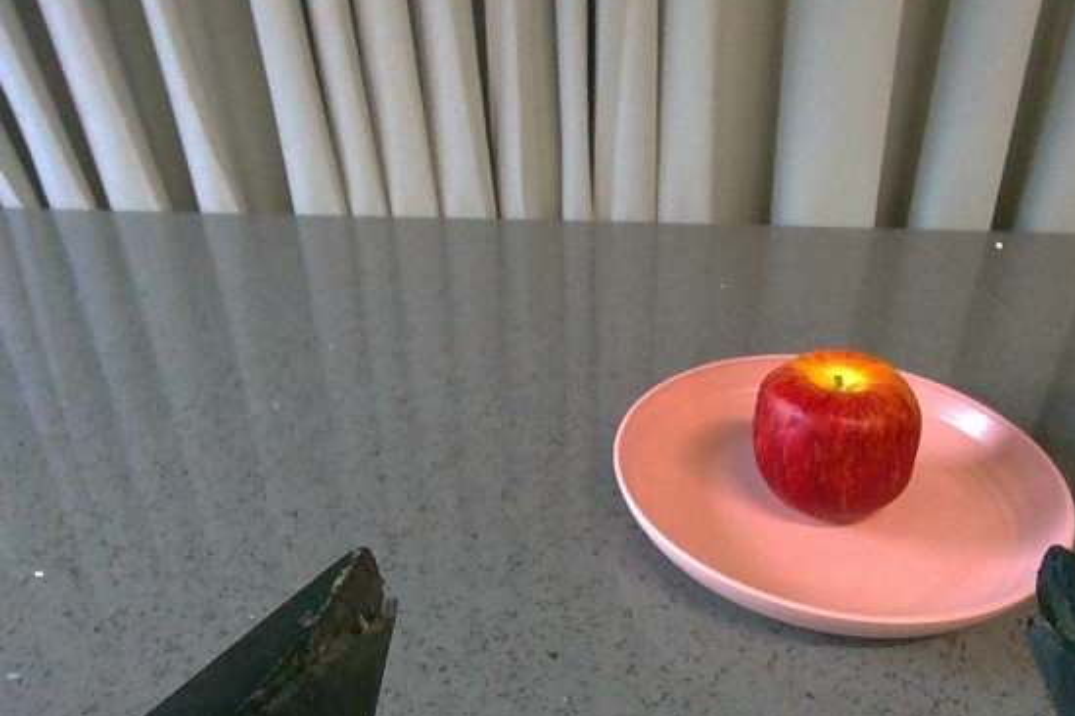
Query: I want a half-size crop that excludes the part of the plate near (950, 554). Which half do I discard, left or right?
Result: Right.
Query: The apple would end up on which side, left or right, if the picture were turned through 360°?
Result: Right.
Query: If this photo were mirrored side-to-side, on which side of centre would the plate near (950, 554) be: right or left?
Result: Left.
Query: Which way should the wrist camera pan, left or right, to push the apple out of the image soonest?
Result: Left.
